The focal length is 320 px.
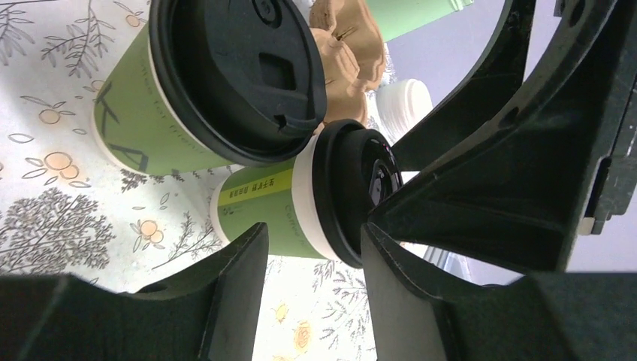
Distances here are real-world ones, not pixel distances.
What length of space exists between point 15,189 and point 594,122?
240 mm

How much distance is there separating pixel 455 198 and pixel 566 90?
55 millimetres

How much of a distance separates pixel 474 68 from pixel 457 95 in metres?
0.019

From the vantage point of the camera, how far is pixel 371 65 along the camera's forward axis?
0.368 metres

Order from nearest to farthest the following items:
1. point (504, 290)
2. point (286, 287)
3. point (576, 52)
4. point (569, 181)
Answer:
1. point (504, 290)
2. point (576, 52)
3. point (569, 181)
4. point (286, 287)

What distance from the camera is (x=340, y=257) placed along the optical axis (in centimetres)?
16.9

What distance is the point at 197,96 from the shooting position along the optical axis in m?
0.116

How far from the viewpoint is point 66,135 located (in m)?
0.175

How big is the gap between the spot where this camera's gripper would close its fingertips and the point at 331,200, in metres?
0.018

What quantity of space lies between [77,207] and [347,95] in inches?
9.51

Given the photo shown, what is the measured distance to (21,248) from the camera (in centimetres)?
15.4

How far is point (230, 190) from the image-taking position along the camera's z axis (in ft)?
0.729

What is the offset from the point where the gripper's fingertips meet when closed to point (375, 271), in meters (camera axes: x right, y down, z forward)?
(0.020, 0.009, -0.046)

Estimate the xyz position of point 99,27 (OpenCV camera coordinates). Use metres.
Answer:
(-0.137, -0.097, 0.198)

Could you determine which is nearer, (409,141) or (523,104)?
(523,104)

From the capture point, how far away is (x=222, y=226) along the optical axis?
0.753ft

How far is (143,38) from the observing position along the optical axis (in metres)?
0.130

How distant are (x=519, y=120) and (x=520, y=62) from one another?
89 millimetres

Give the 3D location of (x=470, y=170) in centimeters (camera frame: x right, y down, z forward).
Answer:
(6.0, -0.5, 12.8)

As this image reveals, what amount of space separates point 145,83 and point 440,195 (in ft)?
0.424

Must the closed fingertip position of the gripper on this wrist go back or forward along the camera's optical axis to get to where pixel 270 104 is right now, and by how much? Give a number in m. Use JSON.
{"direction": "back", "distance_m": 0.023}

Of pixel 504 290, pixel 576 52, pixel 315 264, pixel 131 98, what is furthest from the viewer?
pixel 315 264

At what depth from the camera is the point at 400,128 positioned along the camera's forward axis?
50.6 cm

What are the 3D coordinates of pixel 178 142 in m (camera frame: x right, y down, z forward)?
(-0.061, -0.018, 0.139)

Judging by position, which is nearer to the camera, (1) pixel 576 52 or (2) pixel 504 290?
(2) pixel 504 290

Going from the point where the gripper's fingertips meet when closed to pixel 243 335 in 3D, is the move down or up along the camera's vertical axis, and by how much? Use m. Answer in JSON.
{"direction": "down", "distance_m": 0.025}

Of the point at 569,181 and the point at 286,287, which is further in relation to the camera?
the point at 286,287
